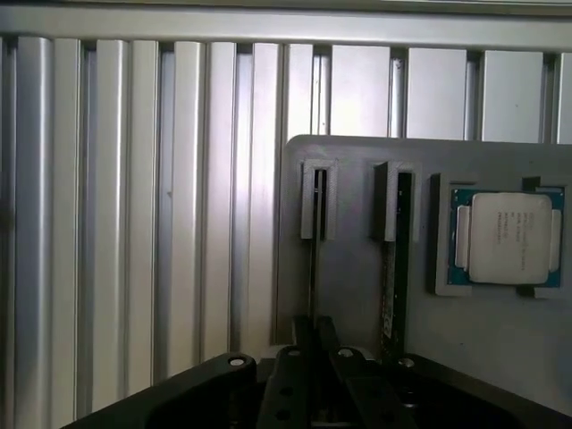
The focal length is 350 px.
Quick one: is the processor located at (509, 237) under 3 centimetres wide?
nope
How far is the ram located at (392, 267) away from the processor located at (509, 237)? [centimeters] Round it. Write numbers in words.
six centimetres
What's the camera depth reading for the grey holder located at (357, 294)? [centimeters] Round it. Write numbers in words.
seventeen centimetres
